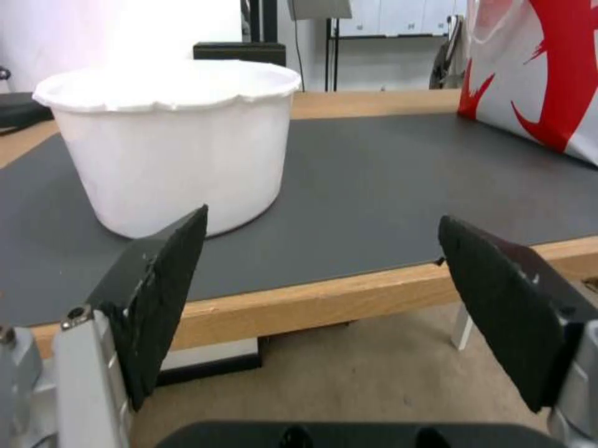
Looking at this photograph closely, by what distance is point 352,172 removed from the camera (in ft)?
1.25

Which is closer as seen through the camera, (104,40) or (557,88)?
(557,88)

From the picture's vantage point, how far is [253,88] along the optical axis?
369 mm

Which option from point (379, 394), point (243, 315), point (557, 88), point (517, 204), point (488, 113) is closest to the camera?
point (243, 315)

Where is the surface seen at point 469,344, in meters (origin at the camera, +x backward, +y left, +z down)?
(-1.251, -0.711, 0.373)

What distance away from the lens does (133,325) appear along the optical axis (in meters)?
0.08

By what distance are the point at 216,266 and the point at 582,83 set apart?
478mm

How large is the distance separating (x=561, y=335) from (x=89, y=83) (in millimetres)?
390

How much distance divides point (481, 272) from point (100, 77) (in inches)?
14.88

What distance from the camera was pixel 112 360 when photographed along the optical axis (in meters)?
0.07

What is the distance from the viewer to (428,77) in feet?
10.47

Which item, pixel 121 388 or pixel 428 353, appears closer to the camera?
pixel 121 388

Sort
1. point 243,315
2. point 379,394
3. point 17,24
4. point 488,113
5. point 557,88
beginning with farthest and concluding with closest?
point 379,394
point 17,24
point 488,113
point 557,88
point 243,315

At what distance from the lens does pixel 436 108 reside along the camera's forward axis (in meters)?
0.66

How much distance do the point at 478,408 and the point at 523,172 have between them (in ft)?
2.99

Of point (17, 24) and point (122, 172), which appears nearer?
point (122, 172)

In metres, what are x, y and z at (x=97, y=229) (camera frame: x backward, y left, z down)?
(-0.273, 0.182, 0.003)

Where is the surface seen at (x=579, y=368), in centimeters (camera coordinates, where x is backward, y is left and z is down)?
(-6.9, -6.5, 2.5)

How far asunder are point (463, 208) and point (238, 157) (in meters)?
0.23

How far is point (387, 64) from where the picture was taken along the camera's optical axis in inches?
119.59

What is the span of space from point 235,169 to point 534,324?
20.8cm

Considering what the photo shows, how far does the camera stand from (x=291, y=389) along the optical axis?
108.3 cm

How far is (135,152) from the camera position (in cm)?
21.5
